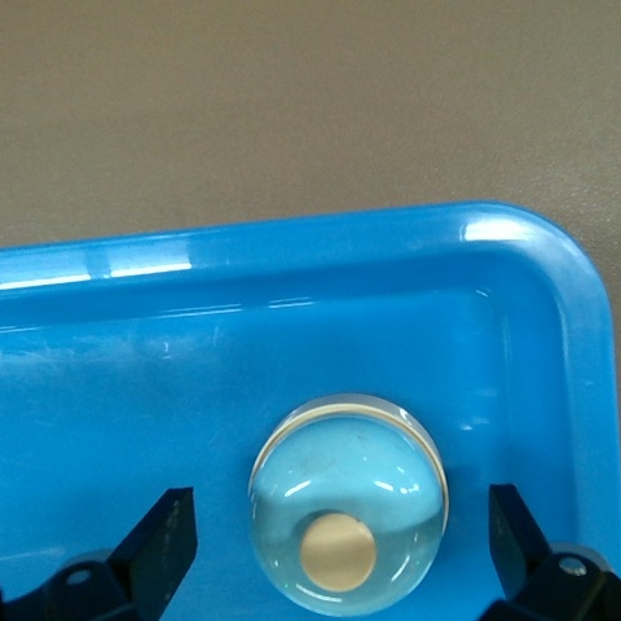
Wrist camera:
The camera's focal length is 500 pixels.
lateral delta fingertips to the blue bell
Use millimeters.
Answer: 3 mm right, more or less.
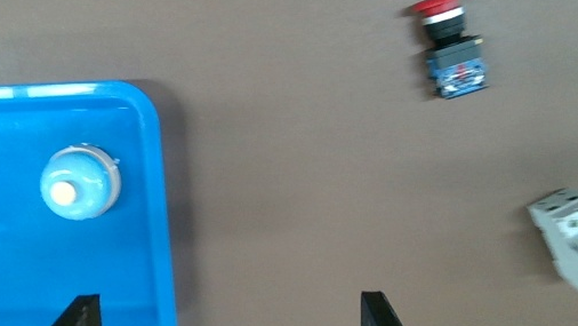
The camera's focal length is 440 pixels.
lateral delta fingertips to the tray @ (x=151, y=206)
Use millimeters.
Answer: 77 mm left, more or less.
